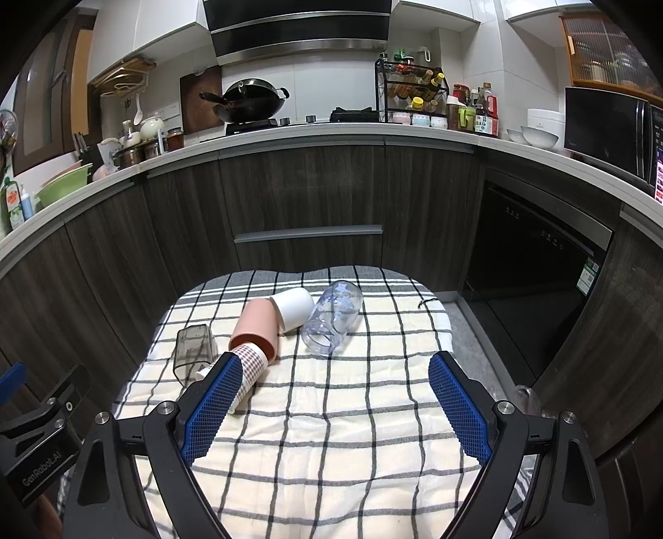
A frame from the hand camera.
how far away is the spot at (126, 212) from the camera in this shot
Roughly 27.3 in.
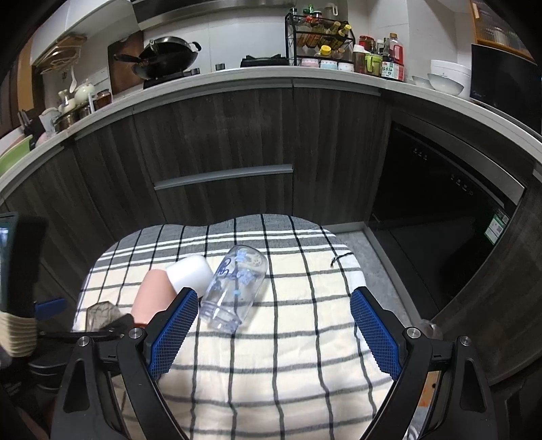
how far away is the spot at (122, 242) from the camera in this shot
Roughly 16.6 in.
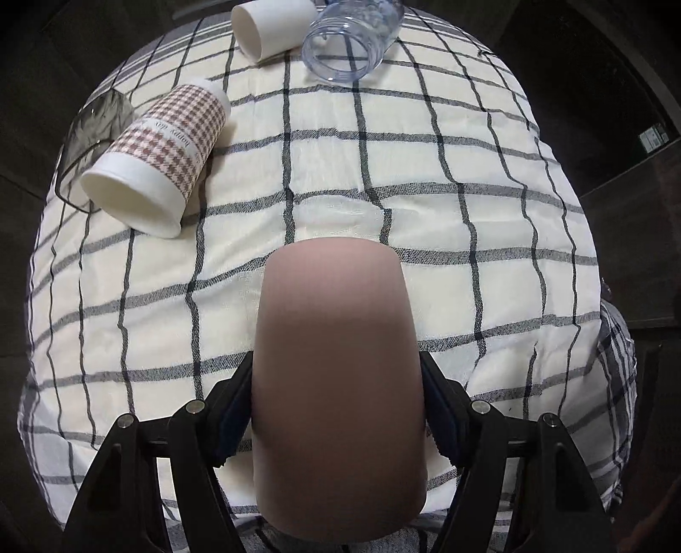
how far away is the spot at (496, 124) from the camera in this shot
Roughly 6.7 in.
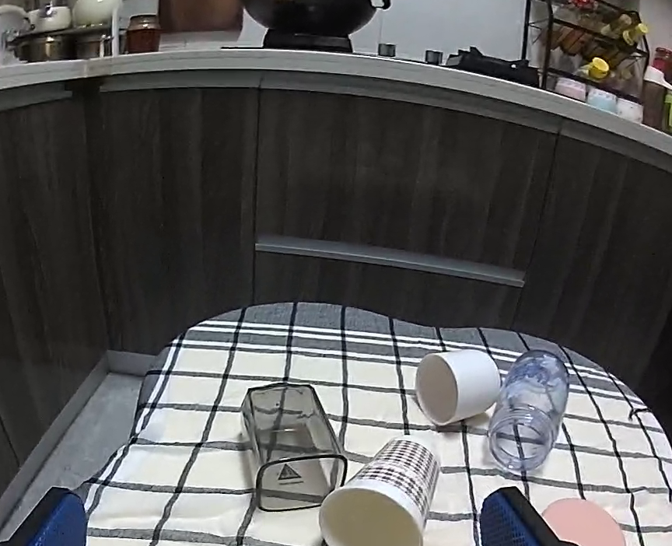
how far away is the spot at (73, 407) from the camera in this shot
Roughly 37.5 in.
